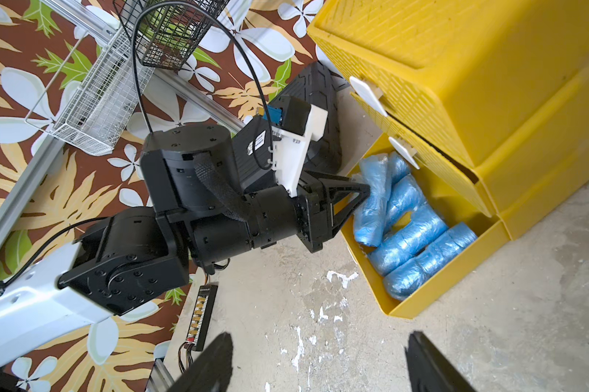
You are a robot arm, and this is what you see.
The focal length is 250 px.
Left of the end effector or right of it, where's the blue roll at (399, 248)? right
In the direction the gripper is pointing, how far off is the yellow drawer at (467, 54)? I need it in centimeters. 5.9
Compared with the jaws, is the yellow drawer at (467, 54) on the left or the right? right
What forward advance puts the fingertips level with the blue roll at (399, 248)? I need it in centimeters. 18.4
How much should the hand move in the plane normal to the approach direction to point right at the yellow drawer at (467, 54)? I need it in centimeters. 6.3 to the right; 9.5 up
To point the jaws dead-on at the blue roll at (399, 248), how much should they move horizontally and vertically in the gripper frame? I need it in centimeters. 9.6 to the right; 8.8 down
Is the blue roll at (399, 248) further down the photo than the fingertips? no
